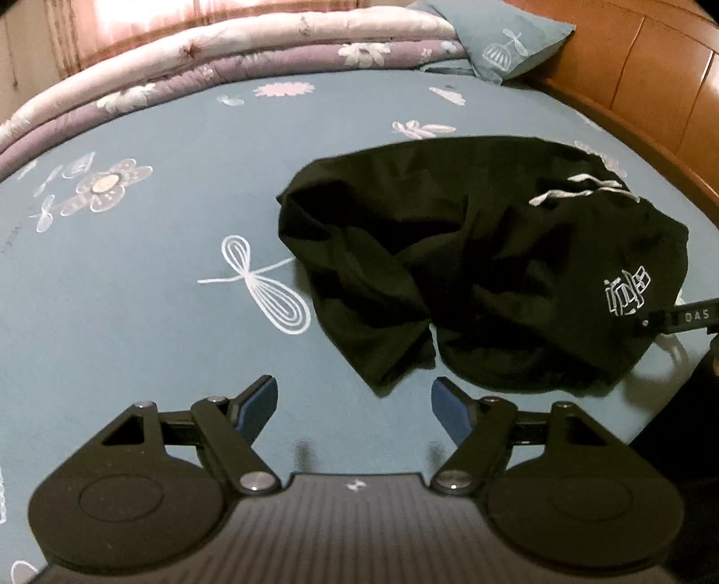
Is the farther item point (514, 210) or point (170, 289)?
point (170, 289)

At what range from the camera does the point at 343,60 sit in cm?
78.5

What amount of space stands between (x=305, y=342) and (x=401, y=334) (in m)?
0.071

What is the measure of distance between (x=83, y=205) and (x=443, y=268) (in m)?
0.515

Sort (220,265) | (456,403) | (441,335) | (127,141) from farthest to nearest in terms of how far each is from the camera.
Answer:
(127,141) → (220,265) → (441,335) → (456,403)

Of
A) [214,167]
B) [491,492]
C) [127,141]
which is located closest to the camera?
[491,492]

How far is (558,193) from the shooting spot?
1.099ft

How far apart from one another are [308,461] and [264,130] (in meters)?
0.507

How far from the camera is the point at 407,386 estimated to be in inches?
8.98

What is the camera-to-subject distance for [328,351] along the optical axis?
242 mm

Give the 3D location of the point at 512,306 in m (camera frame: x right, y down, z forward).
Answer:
(0.109, 0.002, 0.215)

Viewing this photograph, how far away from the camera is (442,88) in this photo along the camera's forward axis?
0.705 metres

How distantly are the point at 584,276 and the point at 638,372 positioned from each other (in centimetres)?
11.4

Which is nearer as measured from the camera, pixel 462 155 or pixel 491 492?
pixel 491 492

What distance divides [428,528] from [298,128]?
56.5 centimetres

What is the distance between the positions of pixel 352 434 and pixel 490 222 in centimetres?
16.5

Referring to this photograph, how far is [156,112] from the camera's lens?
633 millimetres

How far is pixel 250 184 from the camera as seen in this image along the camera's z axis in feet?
1.251

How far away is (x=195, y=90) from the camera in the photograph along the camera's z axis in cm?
72.1

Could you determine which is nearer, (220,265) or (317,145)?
(220,265)

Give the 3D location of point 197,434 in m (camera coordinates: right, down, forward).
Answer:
(-0.046, 0.038, 0.085)

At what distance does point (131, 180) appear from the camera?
1.332ft

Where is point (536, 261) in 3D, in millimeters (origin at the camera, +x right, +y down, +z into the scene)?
(134, -31, 220)
